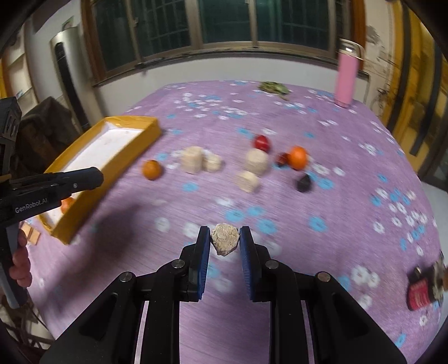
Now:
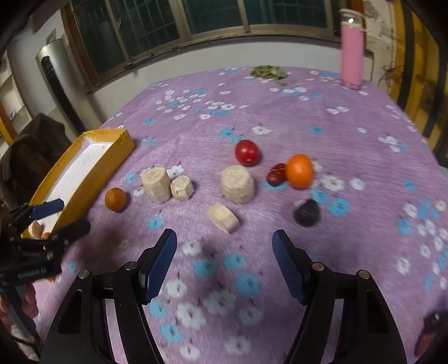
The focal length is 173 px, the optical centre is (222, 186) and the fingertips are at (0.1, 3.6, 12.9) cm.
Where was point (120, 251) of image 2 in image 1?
[156, 208]
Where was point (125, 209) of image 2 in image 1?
[160, 177]
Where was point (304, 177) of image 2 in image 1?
[302, 162]
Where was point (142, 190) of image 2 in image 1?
[175, 165]
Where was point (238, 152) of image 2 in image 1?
[256, 142]
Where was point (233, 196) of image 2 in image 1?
[255, 170]
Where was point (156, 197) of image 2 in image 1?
[194, 167]
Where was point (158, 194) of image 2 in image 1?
[196, 165]
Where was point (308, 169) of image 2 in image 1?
[304, 158]
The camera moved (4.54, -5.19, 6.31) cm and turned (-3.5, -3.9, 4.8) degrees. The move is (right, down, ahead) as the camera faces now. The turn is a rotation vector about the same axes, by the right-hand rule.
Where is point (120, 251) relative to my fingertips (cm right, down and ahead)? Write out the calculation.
Match in image 1: (156, 208)
Lens distortion: too large to triangulate
Depth ≈ 16.3 cm
Right of the camera ≈ -11.7 cm
Down from the camera ≈ 7.4 cm
Offset = (right, down, depth) − fingertips = (-11.7, 7.4, 16.3) − (0.1, 3.6, 12.9) = (-11.8, 3.8, 3.4) cm
Is that point where the fingertips would close? no
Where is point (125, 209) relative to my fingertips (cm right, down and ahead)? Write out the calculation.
Match in image 1: (160, 177)
Lens distortion: too large to triangulate
Depth ≈ 20.1 cm
Right of the camera ≈ -12.8 cm
Down from the camera ≈ 2.9 cm
Offset = (right, down, depth) − fingertips = (-12.8, 2.9, 20.1) − (0.1, 3.6, 12.9) = (-12.9, -0.7, 7.2) cm
Is that point where the fingertips would close? no
